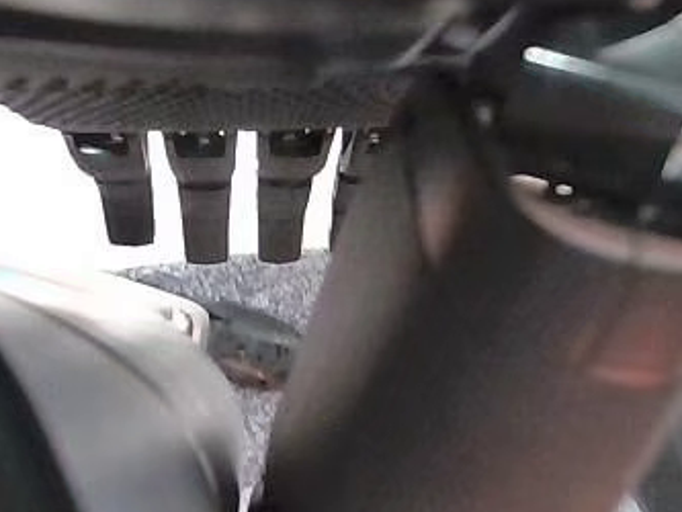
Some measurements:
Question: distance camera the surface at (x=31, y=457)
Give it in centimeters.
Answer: Roughly 5.9 centimeters.

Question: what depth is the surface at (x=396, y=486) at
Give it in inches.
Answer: Roughly 3.0 inches.

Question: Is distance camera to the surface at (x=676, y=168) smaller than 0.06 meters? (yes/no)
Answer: No.

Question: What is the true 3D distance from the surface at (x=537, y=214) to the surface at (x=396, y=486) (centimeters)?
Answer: Roughly 3.7 centimeters.

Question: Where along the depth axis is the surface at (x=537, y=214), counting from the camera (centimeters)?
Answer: Roughly 6.1 centimeters.

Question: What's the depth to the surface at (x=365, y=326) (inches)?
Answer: Roughly 3.0 inches.

